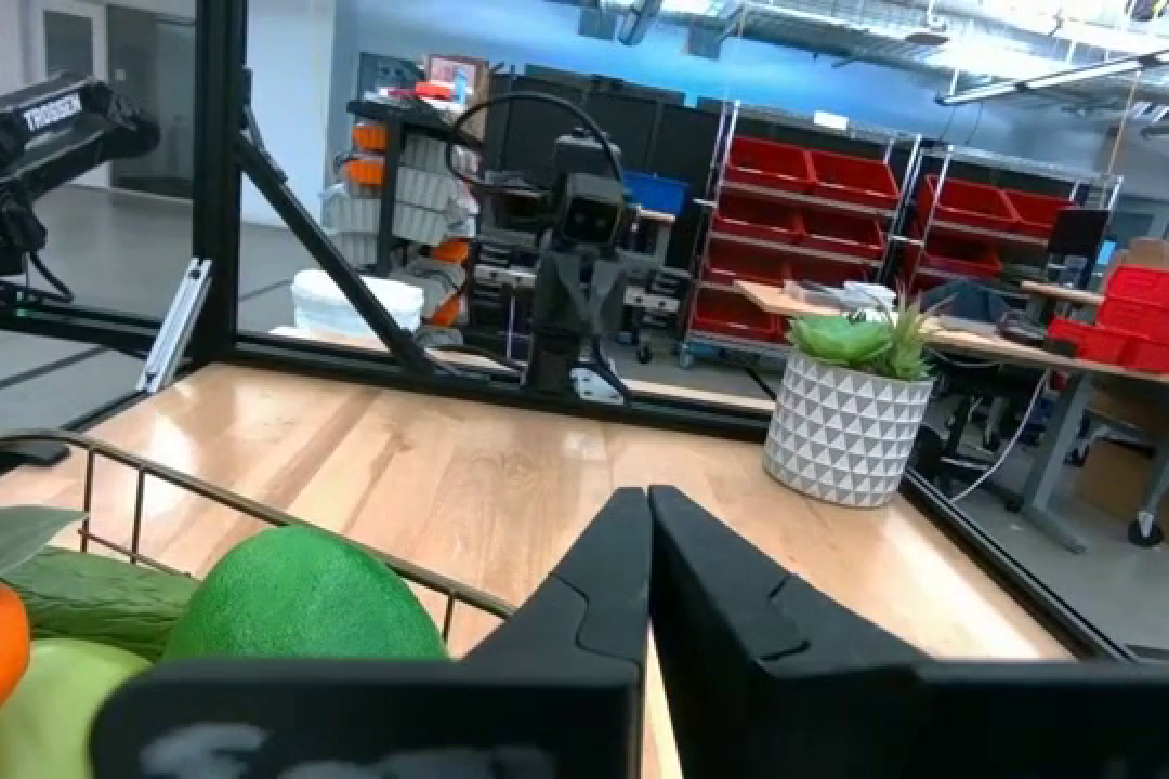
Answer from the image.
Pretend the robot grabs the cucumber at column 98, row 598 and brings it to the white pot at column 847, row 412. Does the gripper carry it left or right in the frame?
right
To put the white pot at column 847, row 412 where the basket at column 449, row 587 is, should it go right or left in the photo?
left
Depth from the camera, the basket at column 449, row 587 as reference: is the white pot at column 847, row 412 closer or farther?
farther
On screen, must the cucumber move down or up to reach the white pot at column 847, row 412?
up
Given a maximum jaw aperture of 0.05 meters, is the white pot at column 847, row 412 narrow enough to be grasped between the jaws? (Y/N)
N
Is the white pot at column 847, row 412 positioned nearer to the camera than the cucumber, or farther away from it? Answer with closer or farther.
farther
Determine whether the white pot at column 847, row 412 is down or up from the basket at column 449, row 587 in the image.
up
